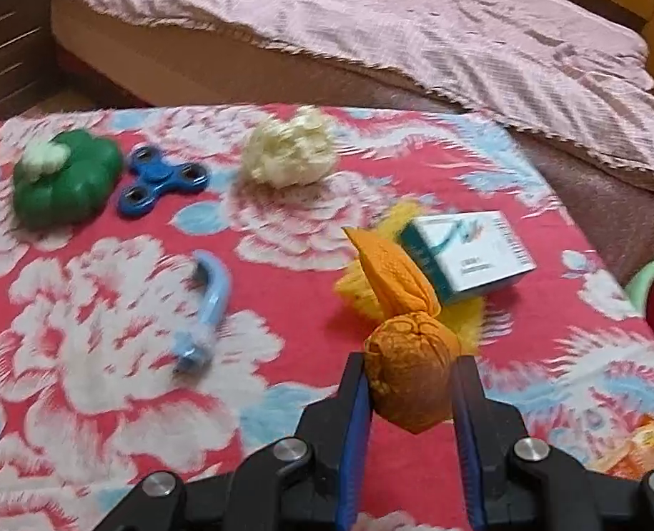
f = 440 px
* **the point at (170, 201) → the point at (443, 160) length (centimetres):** 23.3
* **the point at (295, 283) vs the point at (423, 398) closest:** point at (423, 398)
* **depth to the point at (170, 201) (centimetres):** 29.4
